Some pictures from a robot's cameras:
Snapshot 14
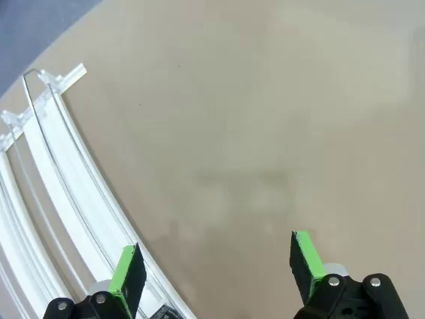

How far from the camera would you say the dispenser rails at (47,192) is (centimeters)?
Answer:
26.4 cm
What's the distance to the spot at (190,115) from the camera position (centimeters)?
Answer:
25.9 cm
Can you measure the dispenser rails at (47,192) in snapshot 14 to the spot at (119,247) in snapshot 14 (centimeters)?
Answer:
10.7 cm
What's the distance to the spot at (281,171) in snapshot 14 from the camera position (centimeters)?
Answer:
24.1 cm
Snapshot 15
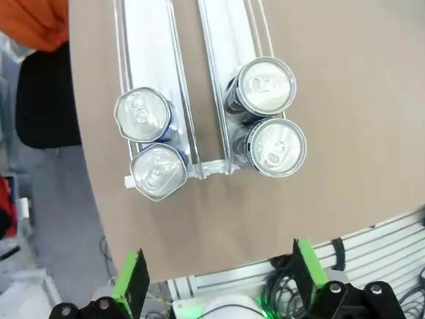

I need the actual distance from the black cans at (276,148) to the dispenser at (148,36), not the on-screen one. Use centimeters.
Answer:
26.1 cm
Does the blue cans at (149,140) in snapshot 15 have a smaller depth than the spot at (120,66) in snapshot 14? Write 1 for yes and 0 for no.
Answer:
1
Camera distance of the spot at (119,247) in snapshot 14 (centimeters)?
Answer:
24.3 cm
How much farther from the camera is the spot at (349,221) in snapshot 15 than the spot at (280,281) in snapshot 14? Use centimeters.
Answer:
17.8 cm
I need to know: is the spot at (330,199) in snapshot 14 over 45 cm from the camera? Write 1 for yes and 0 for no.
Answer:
0
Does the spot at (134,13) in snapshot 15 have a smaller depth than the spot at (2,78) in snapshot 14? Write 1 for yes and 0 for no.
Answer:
1
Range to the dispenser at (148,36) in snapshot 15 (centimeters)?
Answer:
36.3 cm
